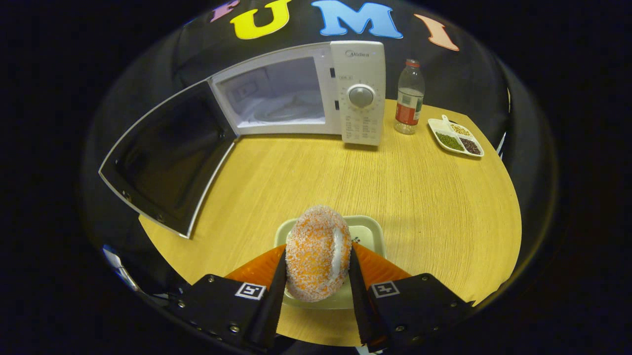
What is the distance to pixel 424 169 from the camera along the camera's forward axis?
0.257 m

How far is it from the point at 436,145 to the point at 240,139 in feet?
1.742

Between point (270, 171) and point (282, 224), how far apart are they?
0.457ft

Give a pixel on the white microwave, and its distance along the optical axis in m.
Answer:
(355,93), 0.212 m

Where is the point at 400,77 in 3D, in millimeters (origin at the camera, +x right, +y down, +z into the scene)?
(182, -256, 238)

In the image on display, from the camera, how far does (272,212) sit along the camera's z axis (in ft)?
0.831

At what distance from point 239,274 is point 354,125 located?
29.7 cm

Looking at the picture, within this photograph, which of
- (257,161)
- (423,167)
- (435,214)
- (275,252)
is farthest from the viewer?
(257,161)

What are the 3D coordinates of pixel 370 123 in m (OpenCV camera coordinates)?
(0.096, -0.119, 0.259)

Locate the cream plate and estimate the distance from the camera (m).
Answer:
(365, 231), 0.205 m

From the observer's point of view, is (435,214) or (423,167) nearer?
(435,214)

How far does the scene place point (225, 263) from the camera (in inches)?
7.78

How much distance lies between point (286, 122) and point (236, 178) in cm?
18.9

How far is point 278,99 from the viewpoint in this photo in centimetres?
35.5

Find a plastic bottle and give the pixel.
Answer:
(409, 99)

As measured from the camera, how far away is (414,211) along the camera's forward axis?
0.695 ft

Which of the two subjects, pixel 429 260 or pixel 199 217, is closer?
pixel 429 260

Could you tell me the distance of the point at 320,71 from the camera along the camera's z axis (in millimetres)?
221

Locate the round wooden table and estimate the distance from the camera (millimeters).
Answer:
(419, 197), 225 millimeters

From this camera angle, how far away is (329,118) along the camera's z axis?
31.1 cm

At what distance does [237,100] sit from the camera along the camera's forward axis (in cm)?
35.7

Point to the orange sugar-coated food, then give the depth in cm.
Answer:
[318, 251], 11.1 cm
